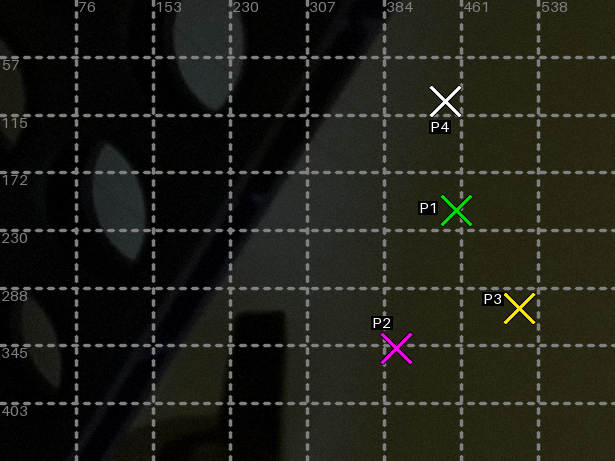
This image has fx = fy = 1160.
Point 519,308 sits 5.4 ft from the camera.
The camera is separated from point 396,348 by 5.7 ft.
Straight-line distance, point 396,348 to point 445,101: 1.3 ft.
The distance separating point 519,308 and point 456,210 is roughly 0.5 ft.
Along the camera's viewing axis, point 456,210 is 5.4 ft out.
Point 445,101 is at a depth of 5.2 ft.
